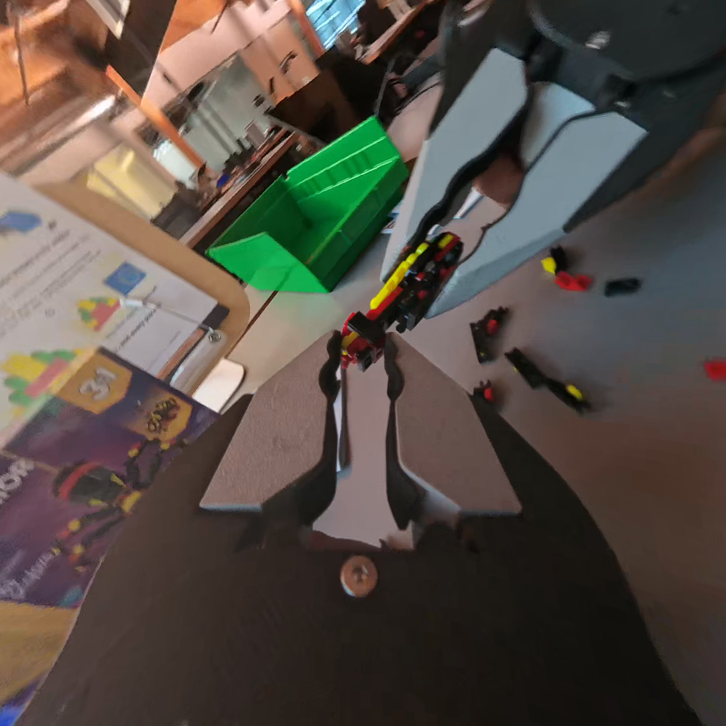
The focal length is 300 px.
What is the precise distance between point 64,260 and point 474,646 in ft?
1.340

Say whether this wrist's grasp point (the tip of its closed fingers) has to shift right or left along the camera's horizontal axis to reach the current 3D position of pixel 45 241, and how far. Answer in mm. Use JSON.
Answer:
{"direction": "left", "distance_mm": 297}

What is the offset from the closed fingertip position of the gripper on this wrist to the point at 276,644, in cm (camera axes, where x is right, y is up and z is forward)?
(-1.2, -5.4, -10.9)

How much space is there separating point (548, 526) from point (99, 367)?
0.839 feet

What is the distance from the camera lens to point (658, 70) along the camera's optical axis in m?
0.106

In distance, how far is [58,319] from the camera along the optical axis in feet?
0.900

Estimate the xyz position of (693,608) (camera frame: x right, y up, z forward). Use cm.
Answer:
(10.4, -7.7, 9.6)

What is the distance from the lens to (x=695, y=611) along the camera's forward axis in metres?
0.095

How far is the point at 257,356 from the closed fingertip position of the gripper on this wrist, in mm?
279

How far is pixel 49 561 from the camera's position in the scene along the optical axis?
0.616 feet

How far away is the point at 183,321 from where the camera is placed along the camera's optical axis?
314 millimetres

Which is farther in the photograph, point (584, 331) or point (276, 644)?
point (584, 331)

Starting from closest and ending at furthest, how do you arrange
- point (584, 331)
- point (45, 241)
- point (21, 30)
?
point (584, 331), point (45, 241), point (21, 30)

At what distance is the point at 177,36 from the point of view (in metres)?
4.965

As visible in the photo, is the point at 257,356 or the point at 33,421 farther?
the point at 257,356

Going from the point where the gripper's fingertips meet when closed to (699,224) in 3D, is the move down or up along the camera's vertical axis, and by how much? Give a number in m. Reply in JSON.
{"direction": "up", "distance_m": 0.061}

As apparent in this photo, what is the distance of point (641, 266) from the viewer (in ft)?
0.567

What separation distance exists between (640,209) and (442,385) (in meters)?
0.210

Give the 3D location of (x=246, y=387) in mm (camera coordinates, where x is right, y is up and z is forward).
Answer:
(-138, -28, 361)

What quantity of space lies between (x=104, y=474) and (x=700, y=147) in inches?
17.65

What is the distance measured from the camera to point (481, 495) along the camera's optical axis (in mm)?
66

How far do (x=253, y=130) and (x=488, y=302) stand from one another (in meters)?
5.792

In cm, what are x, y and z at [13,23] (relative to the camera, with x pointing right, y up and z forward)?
(-363.7, 353.1, 316.6)

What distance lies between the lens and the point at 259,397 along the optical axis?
9.3 cm

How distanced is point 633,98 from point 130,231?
1.319 ft

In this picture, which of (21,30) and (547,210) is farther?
(21,30)

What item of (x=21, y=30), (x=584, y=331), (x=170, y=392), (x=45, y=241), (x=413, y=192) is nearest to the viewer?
(x=413, y=192)
